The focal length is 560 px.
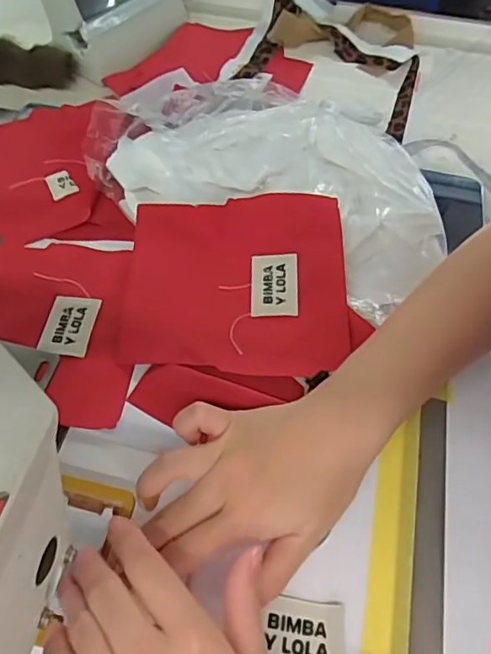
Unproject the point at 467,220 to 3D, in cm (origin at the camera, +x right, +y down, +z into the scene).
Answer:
(20.5, -9.8, 51.0)

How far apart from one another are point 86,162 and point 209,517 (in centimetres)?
30.7

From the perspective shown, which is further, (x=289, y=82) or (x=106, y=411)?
(x=289, y=82)

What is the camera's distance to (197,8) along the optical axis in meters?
0.69

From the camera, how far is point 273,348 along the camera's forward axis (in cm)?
39.3

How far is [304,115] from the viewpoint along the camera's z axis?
46.6cm

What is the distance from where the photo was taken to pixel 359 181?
1.496 feet

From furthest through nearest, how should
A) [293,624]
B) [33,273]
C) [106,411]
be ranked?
[33,273], [106,411], [293,624]

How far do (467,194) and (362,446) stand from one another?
0.978 feet

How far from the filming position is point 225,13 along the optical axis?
26.86 inches

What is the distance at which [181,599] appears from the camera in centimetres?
25.6

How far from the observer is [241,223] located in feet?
1.41

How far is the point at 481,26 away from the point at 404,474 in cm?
58.8

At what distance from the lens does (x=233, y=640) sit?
0.856 ft

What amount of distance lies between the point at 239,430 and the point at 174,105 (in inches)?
10.94

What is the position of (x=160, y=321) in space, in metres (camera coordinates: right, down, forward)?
(-0.062, -0.005, 0.403)

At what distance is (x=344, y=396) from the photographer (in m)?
0.33

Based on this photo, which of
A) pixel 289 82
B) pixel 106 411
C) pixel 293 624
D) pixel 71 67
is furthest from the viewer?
pixel 289 82

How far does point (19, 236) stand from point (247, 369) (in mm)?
223

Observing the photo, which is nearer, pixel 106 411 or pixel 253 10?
pixel 106 411

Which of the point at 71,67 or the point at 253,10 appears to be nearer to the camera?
the point at 71,67

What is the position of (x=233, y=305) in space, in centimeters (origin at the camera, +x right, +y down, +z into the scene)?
(-0.9, -1.7, 41.2)

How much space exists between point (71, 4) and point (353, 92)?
315 mm
